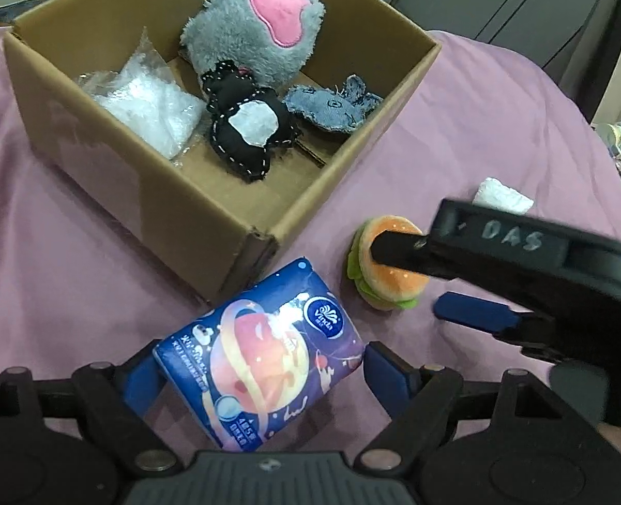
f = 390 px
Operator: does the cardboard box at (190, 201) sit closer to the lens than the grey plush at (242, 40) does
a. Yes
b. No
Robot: a. Yes
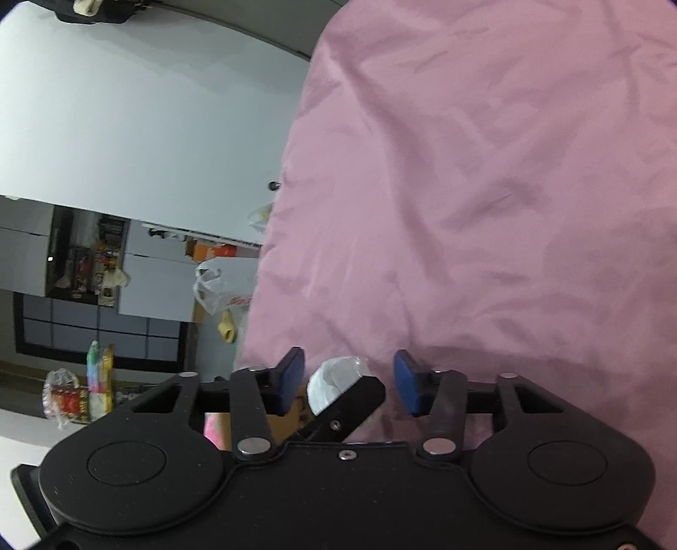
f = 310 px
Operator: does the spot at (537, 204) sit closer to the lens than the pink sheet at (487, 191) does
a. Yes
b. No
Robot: a. Yes
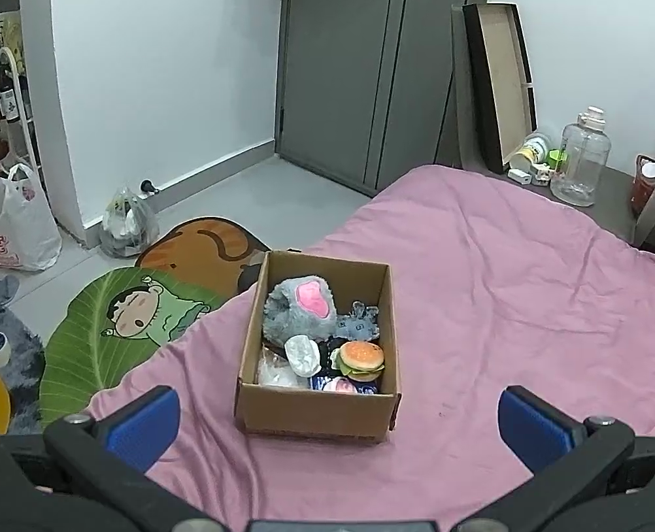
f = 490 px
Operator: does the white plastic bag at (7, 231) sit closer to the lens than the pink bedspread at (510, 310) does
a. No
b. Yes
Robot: a. No
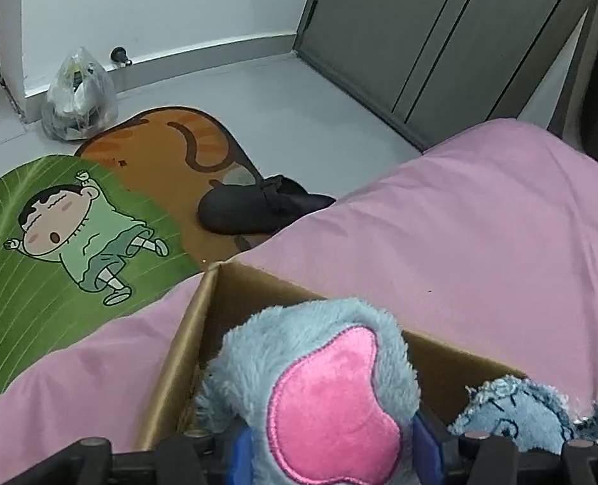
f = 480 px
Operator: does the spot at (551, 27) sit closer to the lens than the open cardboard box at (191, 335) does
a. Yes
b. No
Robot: b. No
